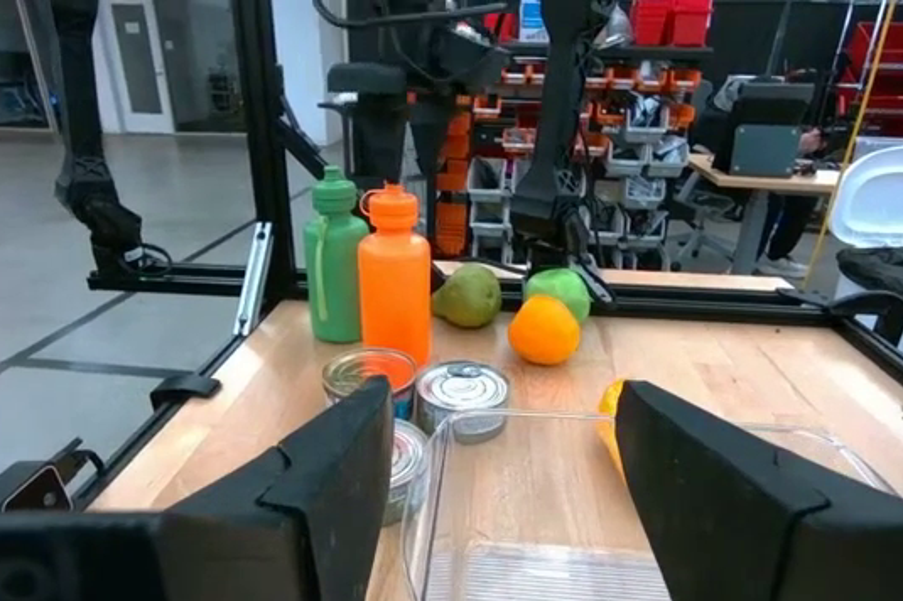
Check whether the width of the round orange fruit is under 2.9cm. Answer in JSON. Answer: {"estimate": false}
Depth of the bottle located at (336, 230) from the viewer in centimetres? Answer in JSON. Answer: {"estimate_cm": 57.7}
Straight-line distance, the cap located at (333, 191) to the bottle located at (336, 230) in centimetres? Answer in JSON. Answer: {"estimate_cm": 4.0}
